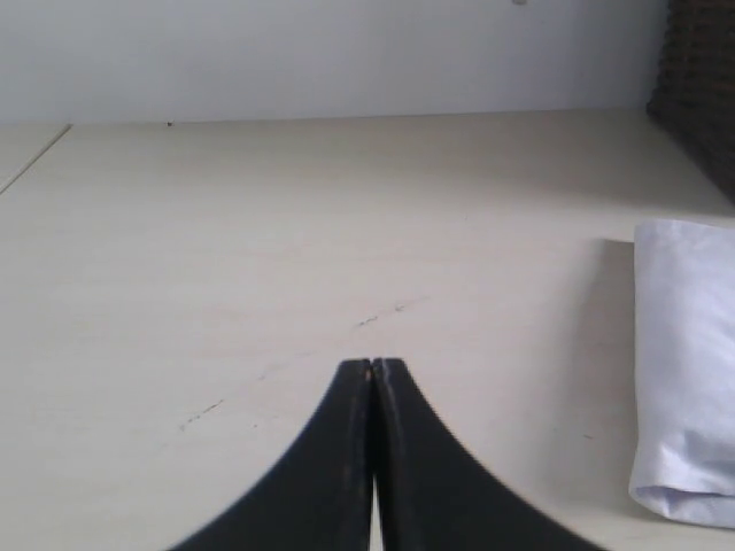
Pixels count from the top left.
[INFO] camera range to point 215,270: 0.44m
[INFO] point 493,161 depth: 0.57m
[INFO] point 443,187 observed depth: 0.53m
